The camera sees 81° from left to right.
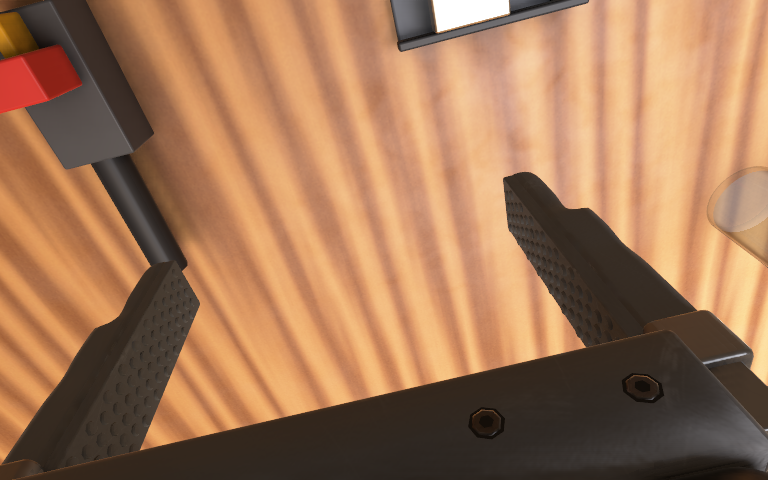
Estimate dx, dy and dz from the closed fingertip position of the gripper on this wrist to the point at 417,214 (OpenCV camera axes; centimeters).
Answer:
(4.6, -2.6, 28.3)

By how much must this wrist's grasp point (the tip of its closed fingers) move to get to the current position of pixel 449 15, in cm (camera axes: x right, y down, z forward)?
(6.0, -15.9, 16.4)

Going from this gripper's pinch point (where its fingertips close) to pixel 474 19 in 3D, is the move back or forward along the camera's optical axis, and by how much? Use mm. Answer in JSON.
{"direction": "forward", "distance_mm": 167}

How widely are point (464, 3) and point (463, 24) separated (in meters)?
0.013

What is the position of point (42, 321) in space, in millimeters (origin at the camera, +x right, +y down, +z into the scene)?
(-351, 84, 465)

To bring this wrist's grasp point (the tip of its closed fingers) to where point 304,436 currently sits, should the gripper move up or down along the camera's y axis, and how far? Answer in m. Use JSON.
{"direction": "down", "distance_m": 0.027}

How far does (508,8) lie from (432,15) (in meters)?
0.054

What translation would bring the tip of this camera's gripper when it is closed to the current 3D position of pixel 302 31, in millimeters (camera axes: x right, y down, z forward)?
(-49, -161, 192)

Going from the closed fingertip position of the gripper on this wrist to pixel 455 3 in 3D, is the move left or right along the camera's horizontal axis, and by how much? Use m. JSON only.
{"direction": "right", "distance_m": 0.063}

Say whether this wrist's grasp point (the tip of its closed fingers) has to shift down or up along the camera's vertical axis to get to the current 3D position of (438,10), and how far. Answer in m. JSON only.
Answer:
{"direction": "up", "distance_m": 0.161}

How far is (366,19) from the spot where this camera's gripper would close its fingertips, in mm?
256

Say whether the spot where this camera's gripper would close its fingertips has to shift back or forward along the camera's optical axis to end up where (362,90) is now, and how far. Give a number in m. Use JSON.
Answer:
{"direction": "forward", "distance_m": 0.219}

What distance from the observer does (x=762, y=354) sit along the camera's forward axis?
58.8 cm

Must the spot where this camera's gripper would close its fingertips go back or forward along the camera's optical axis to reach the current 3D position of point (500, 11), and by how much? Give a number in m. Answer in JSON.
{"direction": "forward", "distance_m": 0.166}

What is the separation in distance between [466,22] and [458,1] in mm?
15

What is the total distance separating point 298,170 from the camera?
40.4 centimetres

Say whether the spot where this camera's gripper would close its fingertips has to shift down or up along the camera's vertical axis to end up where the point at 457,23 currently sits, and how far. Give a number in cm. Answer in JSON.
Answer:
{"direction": "up", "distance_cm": 15.5}

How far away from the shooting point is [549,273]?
0.119m

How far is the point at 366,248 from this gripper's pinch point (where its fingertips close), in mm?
299

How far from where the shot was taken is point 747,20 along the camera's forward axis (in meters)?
0.370
